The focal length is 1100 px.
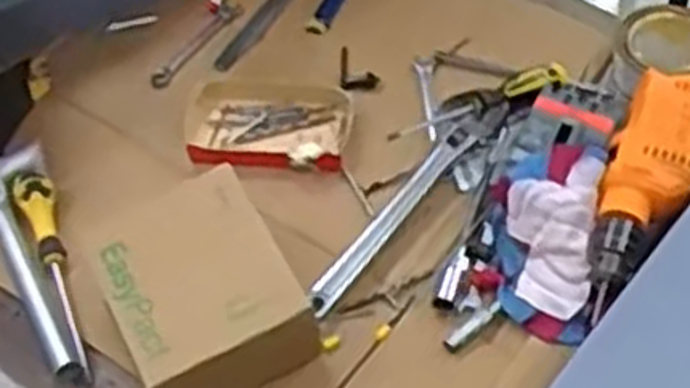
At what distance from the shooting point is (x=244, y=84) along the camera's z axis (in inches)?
44.17

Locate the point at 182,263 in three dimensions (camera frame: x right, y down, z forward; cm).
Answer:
(-13.2, 5.7, 89.4)

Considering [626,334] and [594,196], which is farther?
[594,196]

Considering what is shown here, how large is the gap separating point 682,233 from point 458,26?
1.432ft

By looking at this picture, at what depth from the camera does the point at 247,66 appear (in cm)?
114.0

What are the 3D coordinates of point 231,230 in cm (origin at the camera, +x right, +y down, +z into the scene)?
(-9.2, 3.0, 90.0)

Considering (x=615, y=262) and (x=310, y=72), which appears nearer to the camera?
(x=615, y=262)

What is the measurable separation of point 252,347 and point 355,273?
0.144m

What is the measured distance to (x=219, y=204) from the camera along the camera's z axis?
3.040 ft

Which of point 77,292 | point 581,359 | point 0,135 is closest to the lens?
point 581,359

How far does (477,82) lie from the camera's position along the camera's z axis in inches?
41.98

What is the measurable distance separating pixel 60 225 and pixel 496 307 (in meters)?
0.406

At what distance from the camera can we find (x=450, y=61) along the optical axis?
1107 millimetres

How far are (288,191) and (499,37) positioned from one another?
29.7 centimetres

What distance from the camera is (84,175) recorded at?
1.048 meters

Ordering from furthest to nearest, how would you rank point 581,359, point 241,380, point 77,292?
1. point 77,292
2. point 241,380
3. point 581,359

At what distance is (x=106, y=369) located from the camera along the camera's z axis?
3.045ft

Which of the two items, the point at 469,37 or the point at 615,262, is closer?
the point at 615,262

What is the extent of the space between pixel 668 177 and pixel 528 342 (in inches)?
7.44

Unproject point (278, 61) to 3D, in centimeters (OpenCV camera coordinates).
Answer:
(-6.8, -13.6, 113.6)

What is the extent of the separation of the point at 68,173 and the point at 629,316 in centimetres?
56.0

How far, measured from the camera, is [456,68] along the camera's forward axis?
3.588 feet

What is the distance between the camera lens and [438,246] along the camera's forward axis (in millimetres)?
976
